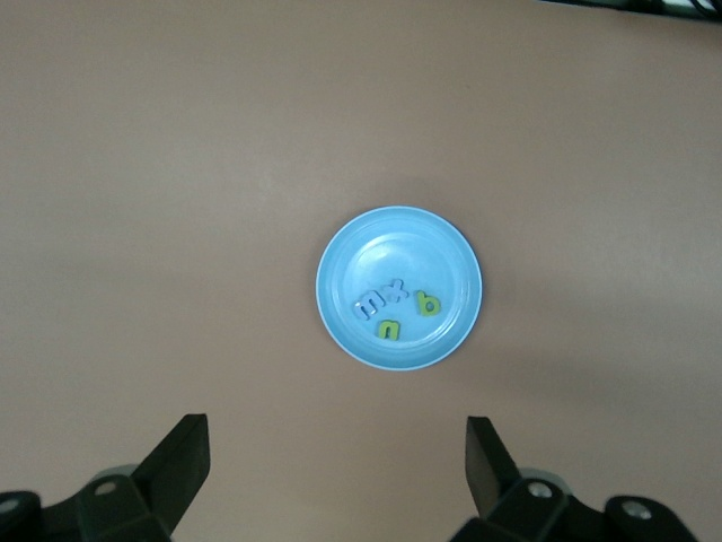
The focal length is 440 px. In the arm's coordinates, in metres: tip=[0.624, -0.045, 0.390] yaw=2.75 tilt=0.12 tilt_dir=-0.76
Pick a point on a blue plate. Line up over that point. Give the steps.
Blue plate: pixel (399, 273)
Where the gripper would land: (391, 311)
Error right in the picture ≈ 0.011 m
Error up in the picture ≈ 0.046 m
Picture right, in the arm's axes = (cos(yaw), sin(yaw)) = (cos(2.75), sin(2.75)) = (-0.924, 0.382)
Picture up, in the arm's axes = (-sin(yaw), cos(yaw)) = (-0.382, -0.924)
Move = error right * picture right + error up * picture up = 0.011 * (-0.924, 0.382) + 0.046 * (-0.382, -0.924) = (-0.028, -0.038) m
Goal = tip + move = (0.624, -0.045) + (-0.028, -0.038) = (0.596, -0.083) m
Length of the move = sqrt((-0.028)^2 + (-0.038)^2) = 0.047 m
Lined up before moving (within 0.02 m)? 0.047 >= 0.02, so no
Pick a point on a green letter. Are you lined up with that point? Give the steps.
Green letter: pixel (430, 305)
Where the gripper would land: (391, 311)
Error right in the picture ≈ 0.048 m
Error up in the picture ≈ 0.006 m
Picture right, in the arm's axes = (cos(yaw), sin(yaw)) = (cos(2.75), sin(2.75)) = (-0.924, 0.382)
Picture up, in the arm's axes = (-sin(yaw), cos(yaw)) = (-0.382, -0.924)
Move = error right * picture right + error up * picture up = 0.048 * (-0.924, 0.382) + 0.006 * (-0.382, -0.924) = (-0.047, 0.013) m
Goal = tip + move = (0.624, -0.045) + (-0.047, 0.013) = (0.577, -0.032) m
Length of the move = sqrt((-0.047)^2 + 0.013^2) = 0.049 m
Lined up (within 0.02 m)? 0.049 >= 0.02, so no
